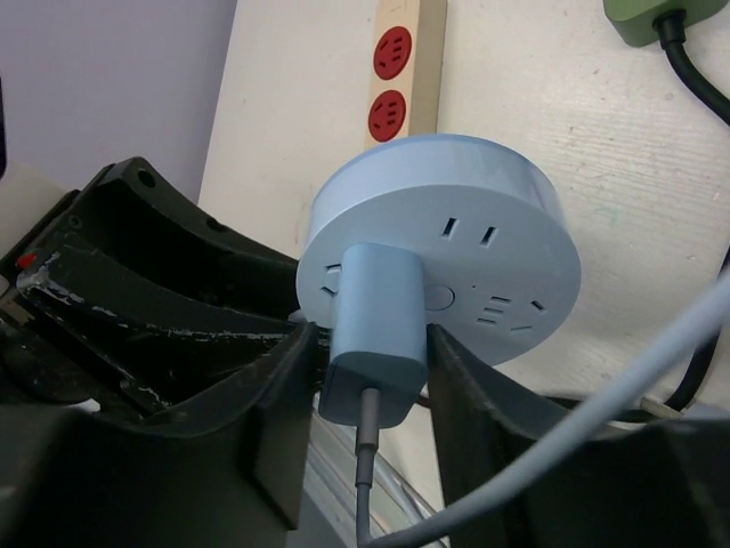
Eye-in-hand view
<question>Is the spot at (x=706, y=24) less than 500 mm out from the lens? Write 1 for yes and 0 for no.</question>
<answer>1</answer>
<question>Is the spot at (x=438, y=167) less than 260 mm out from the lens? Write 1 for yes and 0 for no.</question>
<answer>1</answer>
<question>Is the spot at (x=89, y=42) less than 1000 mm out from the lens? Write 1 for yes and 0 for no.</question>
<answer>1</answer>
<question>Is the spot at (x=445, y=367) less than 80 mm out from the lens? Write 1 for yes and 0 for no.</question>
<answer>0</answer>
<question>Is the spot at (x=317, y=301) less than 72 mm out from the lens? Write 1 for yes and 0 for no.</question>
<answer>0</answer>
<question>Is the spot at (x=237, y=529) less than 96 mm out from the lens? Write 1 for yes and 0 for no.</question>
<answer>1</answer>
